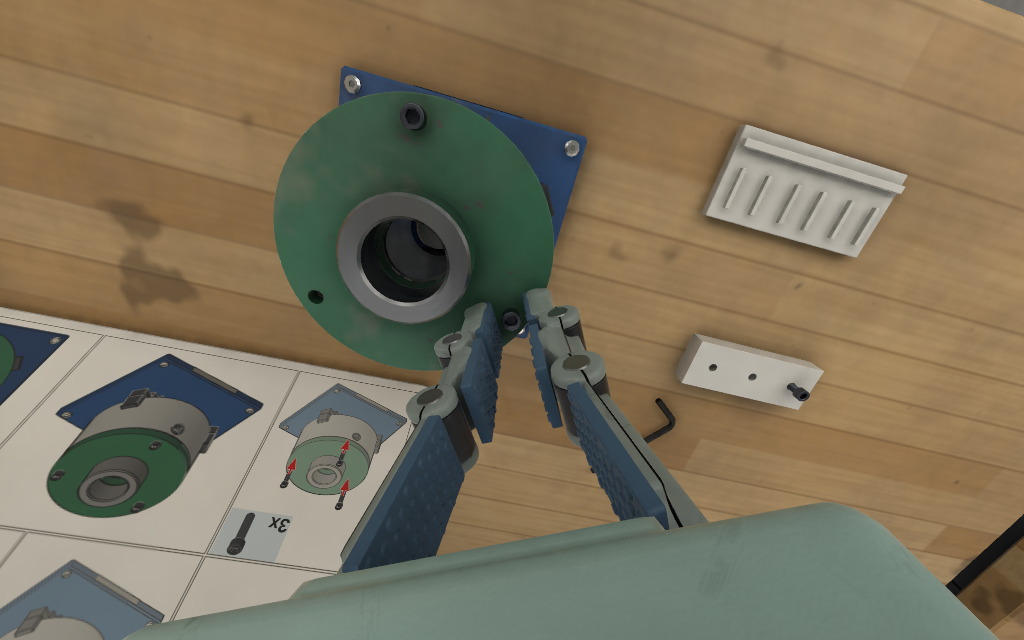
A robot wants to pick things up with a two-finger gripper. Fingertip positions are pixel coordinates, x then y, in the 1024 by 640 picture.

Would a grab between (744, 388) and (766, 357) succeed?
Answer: No

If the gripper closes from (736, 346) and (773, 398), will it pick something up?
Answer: No

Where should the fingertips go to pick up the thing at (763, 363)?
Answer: [[726, 398], [761, 336]]

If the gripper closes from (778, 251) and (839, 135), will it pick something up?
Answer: Yes

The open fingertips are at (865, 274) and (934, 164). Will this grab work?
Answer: No

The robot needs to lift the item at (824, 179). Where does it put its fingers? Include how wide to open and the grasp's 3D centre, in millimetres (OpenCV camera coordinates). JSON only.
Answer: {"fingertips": [[770, 249], [832, 132]], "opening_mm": 82, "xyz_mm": [205, -89, 269]}

